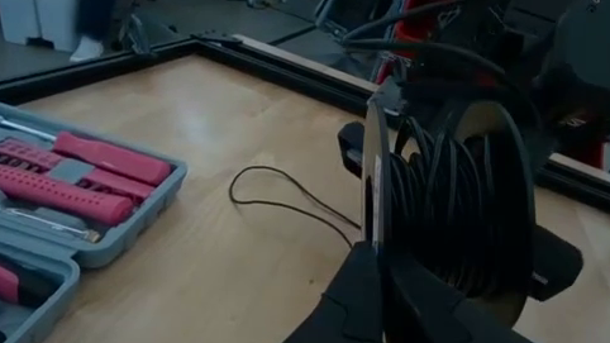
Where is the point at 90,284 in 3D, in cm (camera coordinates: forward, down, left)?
(26.2, 7.0, 13.1)

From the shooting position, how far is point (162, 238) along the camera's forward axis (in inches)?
12.17

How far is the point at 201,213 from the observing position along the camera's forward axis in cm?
34.3

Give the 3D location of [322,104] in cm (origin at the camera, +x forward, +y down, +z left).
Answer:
(61.3, -9.8, -2.7)

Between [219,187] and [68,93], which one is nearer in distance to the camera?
[219,187]

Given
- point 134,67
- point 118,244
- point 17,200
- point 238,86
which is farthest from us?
point 238,86

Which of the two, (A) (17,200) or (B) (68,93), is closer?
(A) (17,200)

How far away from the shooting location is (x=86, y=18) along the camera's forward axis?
2470 millimetres

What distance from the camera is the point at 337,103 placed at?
2.014 feet

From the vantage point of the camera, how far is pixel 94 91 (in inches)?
18.86

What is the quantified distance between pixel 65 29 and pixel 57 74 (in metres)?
2.341

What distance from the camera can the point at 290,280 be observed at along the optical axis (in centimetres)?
29.9

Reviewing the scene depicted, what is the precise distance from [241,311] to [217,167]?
0.173 m

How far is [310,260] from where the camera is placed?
32.2cm

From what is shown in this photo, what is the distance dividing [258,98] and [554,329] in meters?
0.439

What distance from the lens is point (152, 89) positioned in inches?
20.54

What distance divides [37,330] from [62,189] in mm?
109
